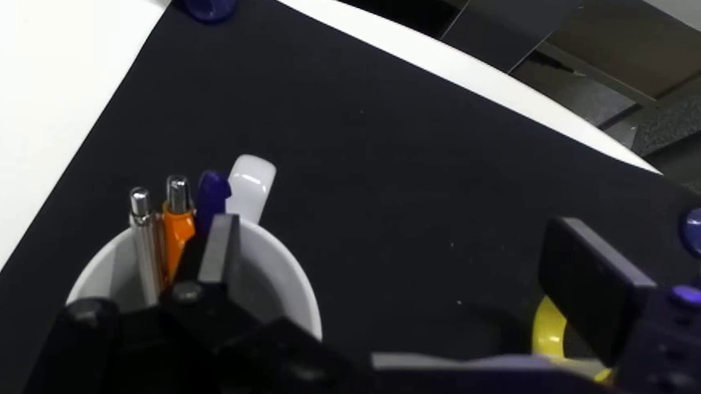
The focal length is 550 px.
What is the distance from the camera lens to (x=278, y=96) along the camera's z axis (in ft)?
1.054

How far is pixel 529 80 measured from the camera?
88.2cm

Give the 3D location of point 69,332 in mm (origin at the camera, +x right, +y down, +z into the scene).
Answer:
(-51, 25, 97)

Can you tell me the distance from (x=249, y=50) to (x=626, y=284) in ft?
0.827

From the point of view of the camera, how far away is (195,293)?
0.111 m

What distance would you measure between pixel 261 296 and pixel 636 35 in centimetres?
61.7

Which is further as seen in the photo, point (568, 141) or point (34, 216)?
point (568, 141)

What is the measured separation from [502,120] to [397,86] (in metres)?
0.068

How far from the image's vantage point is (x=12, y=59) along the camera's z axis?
290 millimetres

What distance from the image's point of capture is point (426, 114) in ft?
1.122

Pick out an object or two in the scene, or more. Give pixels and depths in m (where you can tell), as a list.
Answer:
- blue pen (212, 194): 0.179 m
- silver pen (142, 219): 0.175 m
- orange pen (177, 227)

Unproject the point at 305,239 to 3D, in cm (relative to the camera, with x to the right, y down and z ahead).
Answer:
(-2.5, 2.3, 30.3)

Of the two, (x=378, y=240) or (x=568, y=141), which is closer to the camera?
(x=378, y=240)

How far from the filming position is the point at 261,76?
1.056 feet

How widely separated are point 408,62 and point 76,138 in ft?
0.664

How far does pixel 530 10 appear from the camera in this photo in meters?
0.522

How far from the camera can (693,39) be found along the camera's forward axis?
0.645 meters

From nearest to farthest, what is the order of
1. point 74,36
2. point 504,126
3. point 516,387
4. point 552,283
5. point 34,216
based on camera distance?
point 516,387 < point 552,283 < point 34,216 < point 74,36 < point 504,126
